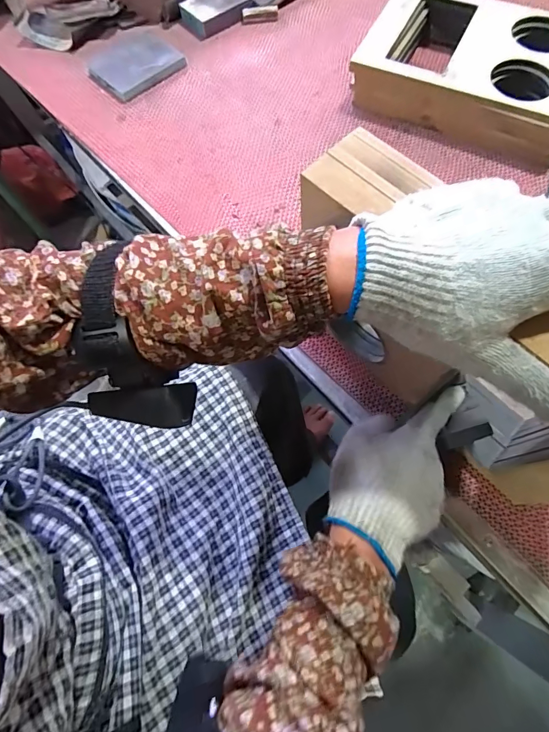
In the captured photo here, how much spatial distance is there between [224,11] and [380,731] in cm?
150.7

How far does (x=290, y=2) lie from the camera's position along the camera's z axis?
61.4cm

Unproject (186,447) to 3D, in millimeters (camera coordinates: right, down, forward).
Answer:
(-104, 97, 491)

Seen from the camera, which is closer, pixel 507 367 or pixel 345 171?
pixel 507 367

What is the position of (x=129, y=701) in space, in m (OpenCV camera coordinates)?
(-0.128, 0.298, 0.383)

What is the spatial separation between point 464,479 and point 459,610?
1.879ft

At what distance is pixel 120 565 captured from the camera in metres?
0.437

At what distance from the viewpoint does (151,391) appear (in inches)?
10.30

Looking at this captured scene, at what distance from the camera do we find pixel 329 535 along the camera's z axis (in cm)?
28.6

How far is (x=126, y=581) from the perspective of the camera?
1.418 ft

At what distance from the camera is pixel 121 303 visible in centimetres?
22.8

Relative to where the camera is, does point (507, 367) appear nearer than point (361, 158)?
Yes

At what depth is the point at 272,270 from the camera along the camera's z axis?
19.5 centimetres

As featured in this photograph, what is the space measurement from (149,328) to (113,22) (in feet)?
2.255

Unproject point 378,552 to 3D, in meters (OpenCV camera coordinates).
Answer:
(0.073, 0.129, 0.281)

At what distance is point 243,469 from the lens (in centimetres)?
47.8

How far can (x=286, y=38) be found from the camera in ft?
1.947

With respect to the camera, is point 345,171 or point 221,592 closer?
point 345,171

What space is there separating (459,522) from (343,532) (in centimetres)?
14.5

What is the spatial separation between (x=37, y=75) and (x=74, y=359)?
0.607m

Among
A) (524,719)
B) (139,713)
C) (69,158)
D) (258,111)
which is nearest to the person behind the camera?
(139,713)

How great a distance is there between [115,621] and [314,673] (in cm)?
24.4

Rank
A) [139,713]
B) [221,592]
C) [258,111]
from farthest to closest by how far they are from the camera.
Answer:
[258,111]
[221,592]
[139,713]
